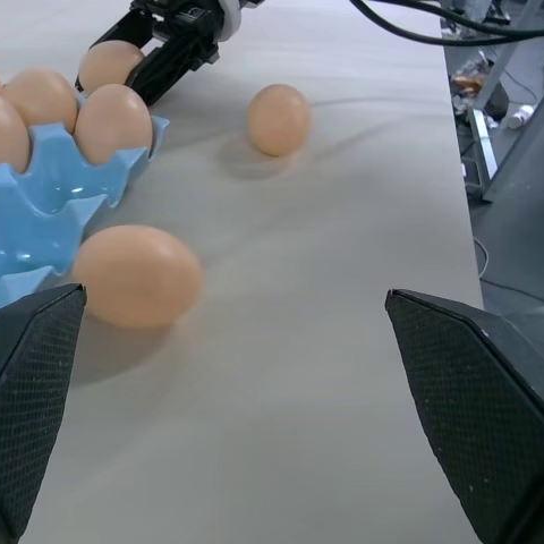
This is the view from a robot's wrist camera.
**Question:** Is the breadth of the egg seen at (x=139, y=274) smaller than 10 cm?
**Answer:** Yes

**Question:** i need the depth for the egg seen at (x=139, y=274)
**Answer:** Approx. 16.2 cm

